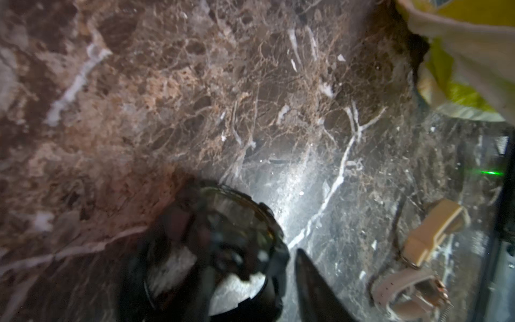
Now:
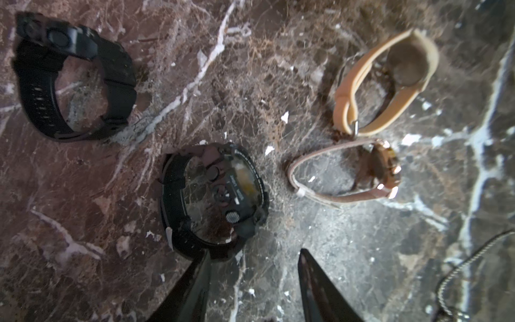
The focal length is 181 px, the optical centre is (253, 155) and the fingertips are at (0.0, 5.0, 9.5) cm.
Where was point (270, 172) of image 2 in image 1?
[361, 293]
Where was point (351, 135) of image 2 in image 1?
[418, 267]
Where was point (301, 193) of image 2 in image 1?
[392, 318]
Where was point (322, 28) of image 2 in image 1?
[400, 171]
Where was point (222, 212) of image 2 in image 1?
out of view
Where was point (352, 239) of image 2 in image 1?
out of view
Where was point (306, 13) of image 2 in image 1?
[394, 157]
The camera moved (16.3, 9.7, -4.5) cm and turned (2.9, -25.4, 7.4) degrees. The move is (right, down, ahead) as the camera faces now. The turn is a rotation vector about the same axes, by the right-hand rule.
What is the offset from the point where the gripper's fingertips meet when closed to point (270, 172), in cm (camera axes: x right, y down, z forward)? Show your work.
In image 1: (361, 293)
Lens distortion: small
With the camera's turn undone = (361, 293) rotated by (-2.9, 25.4, -7.4) degrees = (575, 368)
Disparity in x = 575 - 270 = 305 px
Pixels from centre = 575 - 253 = 322 px
Depth = (focal length * move right - pixels from centre * move ahead) / disparity = (181 * 16.3 - 322 * (-4.5)) / 305 = (2950.3 - (-1449)) / 305 = 4399.3 / 305 = 14.4 cm
Right of the camera ~ 1.4 cm
Down from the camera ~ 1.2 cm
From the fingertips = (right, down, depth) - fingertips = (1.4, 1.2, 14.4) - (0.0, 5.0, 9.5) = (1.4, -3.8, 4.9) cm
Between the fingers? no
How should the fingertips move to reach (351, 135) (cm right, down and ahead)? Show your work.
In image 1: (418, 267)
Lens distortion: small
With the camera's turn undone = (418, 267) rotated by (-2.9, 25.4, -7.4) degrees = (763, 352)
Disparity in x = 763 - 351 = 412 px
Pixels from centre = 763 - 253 = 510 px
Depth = (focal length * move right - pixels from centre * move ahead) / disparity = (181 * 16.3 - 510 * (-4.5)) / 412 = (2950.3 - (-2295)) / 412 = 5245.3 / 412 = 12.7 cm
Right of the camera = (x - centre x) * depth / focal length = (351 - 253) * 12.7 / 181 = 6.9 cm
Down from the camera = (y - centre y) * depth / focal length = (135 - 155) * 12.7 / 181 = -1.4 cm
From the fingertips = (right, down, depth) - fingertips = (6.9, -1.4, 12.7) - (0.0, 5.0, 9.5) = (6.9, -6.4, 3.2) cm
Between the fingers? no
